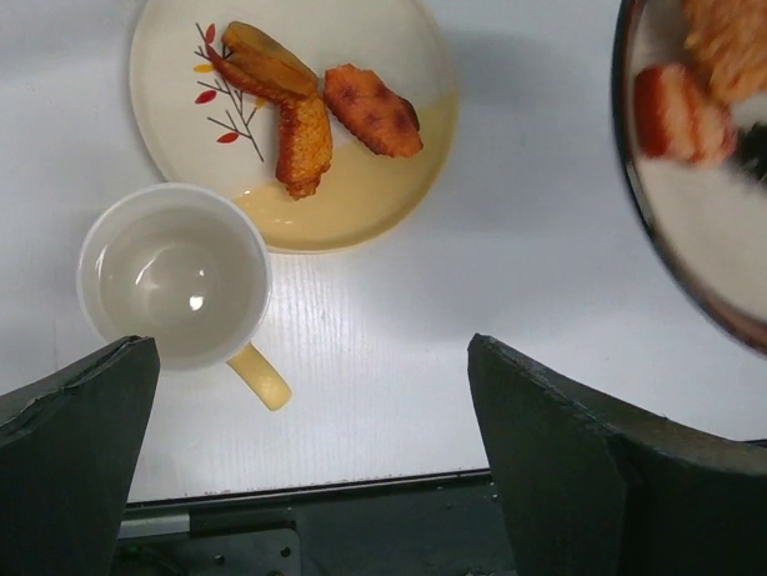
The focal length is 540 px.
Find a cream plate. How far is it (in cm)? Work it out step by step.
Position in the image: (366, 26)
Endpoints: (135, 114), (456, 114)
Apparent span = 456 − 135 = 321 px
Real span ≈ 20.8 cm
Depth = focal length × real span ÷ apparent span = 540 × 20.8 ÷ 321 = 35.0 cm
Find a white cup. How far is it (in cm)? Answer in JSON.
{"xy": [176, 280], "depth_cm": 32.1}
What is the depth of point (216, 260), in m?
0.301
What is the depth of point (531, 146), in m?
0.388
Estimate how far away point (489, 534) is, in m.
0.373
